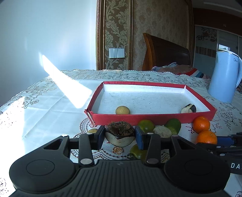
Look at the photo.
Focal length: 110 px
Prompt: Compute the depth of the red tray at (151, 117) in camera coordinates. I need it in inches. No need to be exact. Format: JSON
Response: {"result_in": 8}

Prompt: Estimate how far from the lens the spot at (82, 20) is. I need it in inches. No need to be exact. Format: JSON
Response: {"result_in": 27}

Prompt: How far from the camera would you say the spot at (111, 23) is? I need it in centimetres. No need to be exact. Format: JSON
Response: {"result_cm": 82}

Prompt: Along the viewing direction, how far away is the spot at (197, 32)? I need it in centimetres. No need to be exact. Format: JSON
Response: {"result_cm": 246}

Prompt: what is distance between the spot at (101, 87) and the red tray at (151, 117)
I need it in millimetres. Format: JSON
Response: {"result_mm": 196}

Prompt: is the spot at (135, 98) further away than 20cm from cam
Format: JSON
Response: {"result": true}

